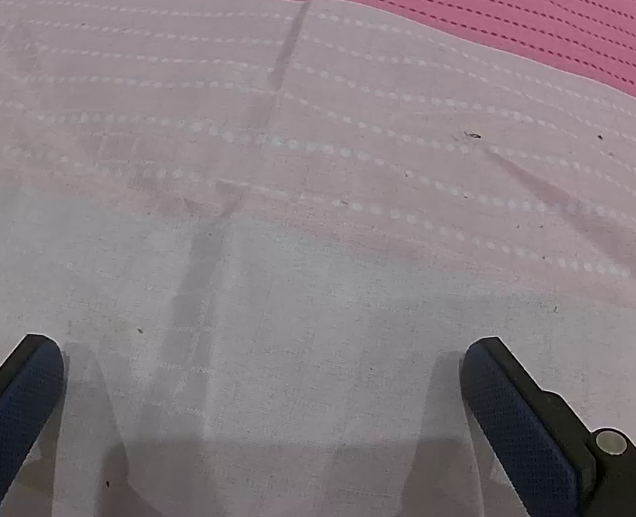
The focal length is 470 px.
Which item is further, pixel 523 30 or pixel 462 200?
pixel 523 30

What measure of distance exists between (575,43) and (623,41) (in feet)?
0.165

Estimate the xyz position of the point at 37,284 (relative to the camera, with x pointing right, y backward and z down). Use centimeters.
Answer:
(-7.8, -11.6, 0.9)

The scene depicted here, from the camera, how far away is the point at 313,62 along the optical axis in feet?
0.566

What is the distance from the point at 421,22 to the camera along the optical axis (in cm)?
19.8

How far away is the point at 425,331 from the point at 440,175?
2.15 inches

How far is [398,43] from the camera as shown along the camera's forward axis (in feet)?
0.609

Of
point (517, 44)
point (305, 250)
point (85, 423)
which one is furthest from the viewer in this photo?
point (517, 44)

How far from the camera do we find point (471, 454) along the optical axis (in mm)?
106

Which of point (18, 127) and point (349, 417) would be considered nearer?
point (349, 417)

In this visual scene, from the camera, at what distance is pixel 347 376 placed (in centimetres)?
11.3

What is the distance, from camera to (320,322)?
4.71 inches

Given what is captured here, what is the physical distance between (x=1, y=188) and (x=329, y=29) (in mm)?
146

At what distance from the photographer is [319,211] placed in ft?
0.449

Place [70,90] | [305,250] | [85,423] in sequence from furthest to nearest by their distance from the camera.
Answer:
[70,90] > [305,250] > [85,423]

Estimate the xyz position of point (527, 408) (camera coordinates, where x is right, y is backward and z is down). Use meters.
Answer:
(0.042, -0.084, 0.030)

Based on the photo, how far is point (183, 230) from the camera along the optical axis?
0.130 m

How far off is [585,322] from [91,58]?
0.679ft

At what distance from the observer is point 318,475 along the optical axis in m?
0.101

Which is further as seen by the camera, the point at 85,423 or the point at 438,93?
the point at 438,93

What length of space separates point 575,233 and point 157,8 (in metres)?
0.200

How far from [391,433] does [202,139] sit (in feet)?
0.347

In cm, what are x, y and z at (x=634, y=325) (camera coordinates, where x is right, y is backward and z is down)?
(10.4, -12.8, 2.5)
